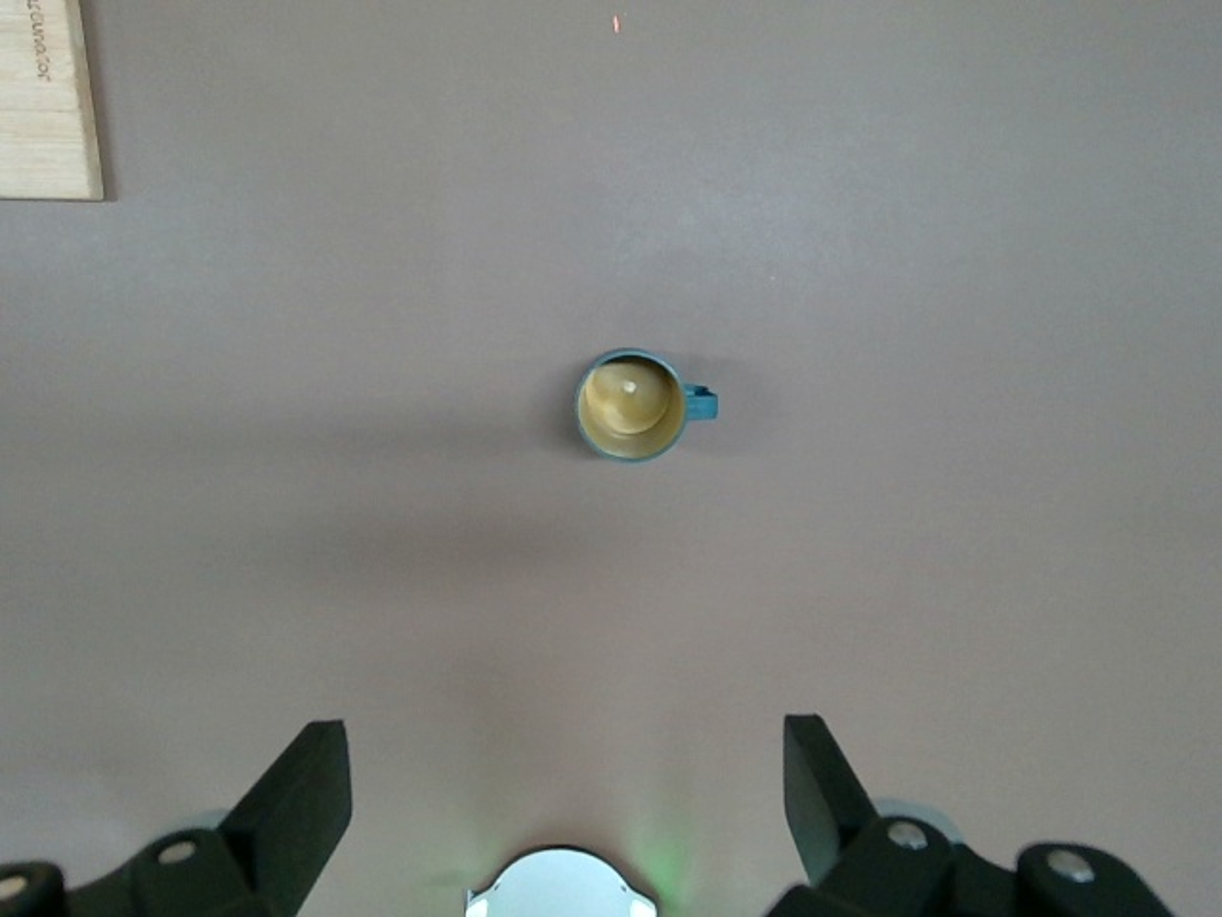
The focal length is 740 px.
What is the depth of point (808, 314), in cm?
60.5
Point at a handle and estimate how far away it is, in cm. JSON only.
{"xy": [701, 402], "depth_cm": 58.7}
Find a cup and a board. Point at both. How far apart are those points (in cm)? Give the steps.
Cup: pixel (634, 402), depth: about 61.5 cm
Board: pixel (48, 132), depth: about 57.4 cm
Offset across the image: about 50.5 cm
Depth offset = 61.5 - 57.4 = 4.1 cm
Straight-line distance = sqrt(offset across the image^2 + depth offset^2) = sqrt(50.5^2 + 4.1^2) = 50.7 cm
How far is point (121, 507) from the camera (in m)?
0.648
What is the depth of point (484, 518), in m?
0.646
